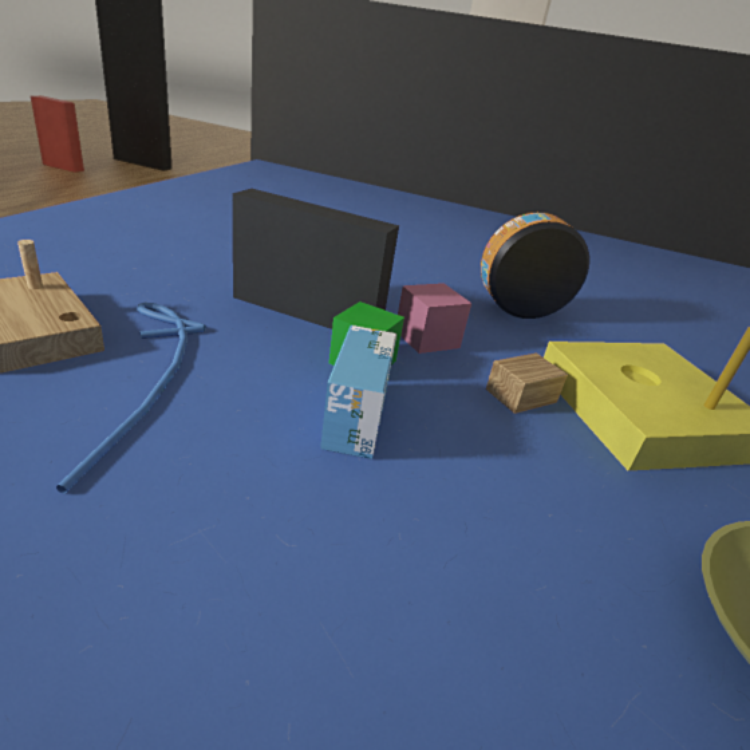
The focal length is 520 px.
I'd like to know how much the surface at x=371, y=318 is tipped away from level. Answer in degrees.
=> 0
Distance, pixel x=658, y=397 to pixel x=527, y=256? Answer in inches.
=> 6
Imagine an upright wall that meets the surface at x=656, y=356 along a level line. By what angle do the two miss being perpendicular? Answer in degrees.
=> 0
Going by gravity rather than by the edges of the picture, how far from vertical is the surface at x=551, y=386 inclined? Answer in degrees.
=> 0
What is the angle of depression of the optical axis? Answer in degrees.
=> 31
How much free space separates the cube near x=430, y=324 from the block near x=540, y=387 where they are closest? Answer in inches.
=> 2
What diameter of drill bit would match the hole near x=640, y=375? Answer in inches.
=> 1
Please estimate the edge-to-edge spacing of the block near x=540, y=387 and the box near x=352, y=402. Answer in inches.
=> 3
